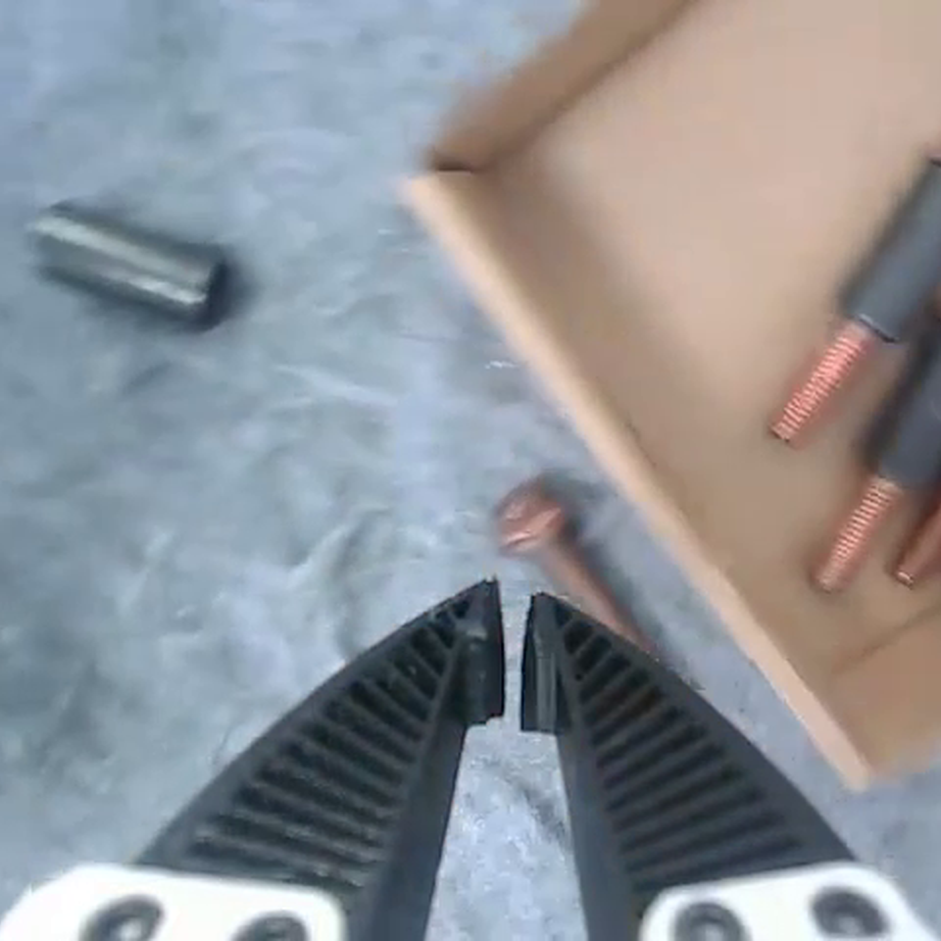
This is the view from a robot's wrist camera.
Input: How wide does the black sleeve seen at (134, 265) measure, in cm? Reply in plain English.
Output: For the black sleeve seen at (134, 265), the width is 1.7 cm.
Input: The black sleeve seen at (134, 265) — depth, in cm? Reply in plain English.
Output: The estimated depth of the black sleeve seen at (134, 265) from the camera is 20.0 cm.
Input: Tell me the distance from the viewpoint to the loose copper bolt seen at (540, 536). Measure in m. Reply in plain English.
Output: The distance from the camera to the loose copper bolt seen at (540, 536) is 0.213 m.
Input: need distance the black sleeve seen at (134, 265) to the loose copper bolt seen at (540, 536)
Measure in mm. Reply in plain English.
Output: The loose copper bolt seen at (540, 536) lies at a distance from the black sleeve seen at (134, 265) of about 110 mm.
